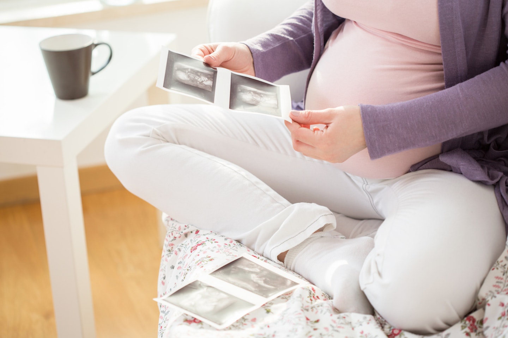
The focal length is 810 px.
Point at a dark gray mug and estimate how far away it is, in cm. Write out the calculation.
Position in the image: (70, 63)
Edges: (70, 34), (71, 99)
Size in pixels = sqrt((71 - 70)**2 + (99 - 34)**2) = 65 px
True size ~ 10.5 cm
Distance from the camera = focal length * true size / size in pixels = 810 * 10.5 / 65 = 130.8 cm
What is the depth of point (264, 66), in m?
1.28
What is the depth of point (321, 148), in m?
1.08
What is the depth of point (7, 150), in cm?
122.3
